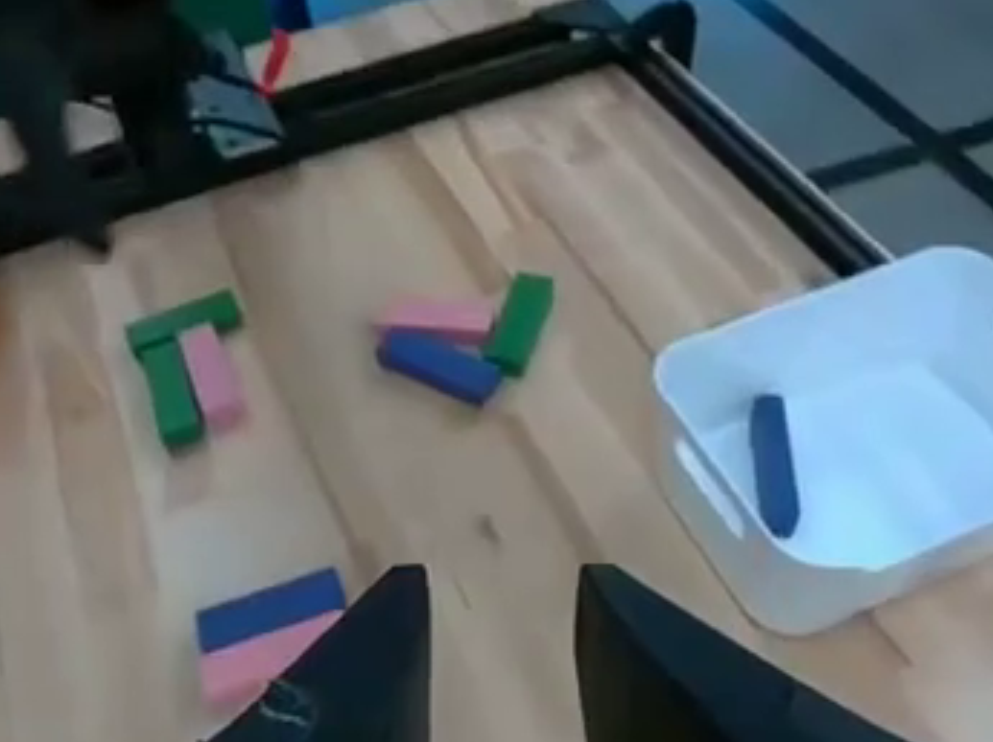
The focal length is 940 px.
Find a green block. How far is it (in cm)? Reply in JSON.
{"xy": [510, 346], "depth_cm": 56.0}
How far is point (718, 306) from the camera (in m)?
0.584
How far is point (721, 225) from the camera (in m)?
0.629
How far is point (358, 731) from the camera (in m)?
0.067
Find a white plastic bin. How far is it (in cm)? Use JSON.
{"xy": [965, 406], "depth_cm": 51.3}
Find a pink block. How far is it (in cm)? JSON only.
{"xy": [202, 349], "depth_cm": 58.3}
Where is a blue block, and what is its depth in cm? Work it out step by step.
Position in the image: (248, 616)
Opposite edges: (199, 633), (341, 586)
Apparent size = sqrt((341 - 199)**2 + (633 - 586)**2) = 150 px
True size ~ 7.3 cm
Distance from the camera = focal length * true size / apparent size = 940 * 7.3 / 150 = 45.7 cm
